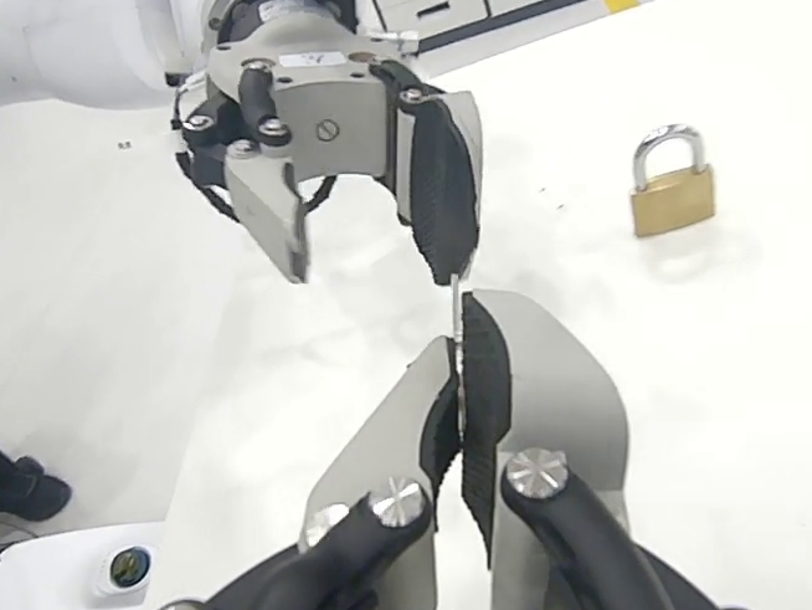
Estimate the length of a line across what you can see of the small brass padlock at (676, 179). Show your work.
Physical span ≈ 4.1 cm
Edges: (635, 184), (713, 175)
Apparent span = √((713 - 635)² + (184 - 175)²) = 79 px
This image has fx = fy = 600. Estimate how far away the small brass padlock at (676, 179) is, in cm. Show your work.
Distance = focal length · physical span / apparent span = 600 · 4.1 / 79 = 31.1 cm
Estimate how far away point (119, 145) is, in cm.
270.6
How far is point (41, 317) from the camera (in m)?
2.001
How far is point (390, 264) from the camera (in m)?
0.407
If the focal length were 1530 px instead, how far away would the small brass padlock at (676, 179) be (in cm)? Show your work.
Distance = focal length · physical span / apparent span = 1530 · 4.1 / 79 = 79.4 cm
